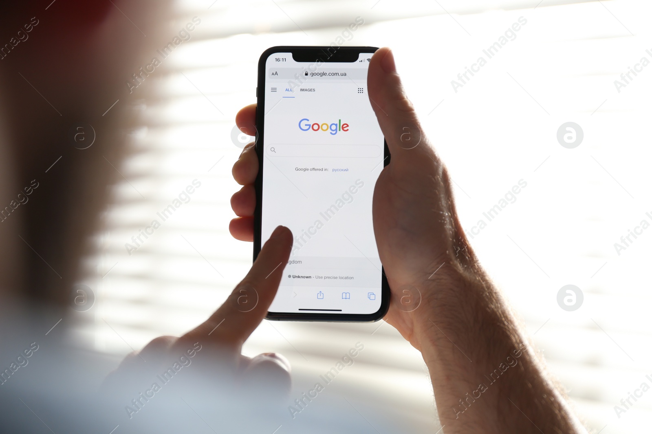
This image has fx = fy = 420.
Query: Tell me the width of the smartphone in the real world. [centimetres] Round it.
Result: 6 cm
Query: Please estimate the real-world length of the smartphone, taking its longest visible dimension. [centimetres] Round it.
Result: 14 cm
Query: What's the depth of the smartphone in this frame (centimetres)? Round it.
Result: 22 cm
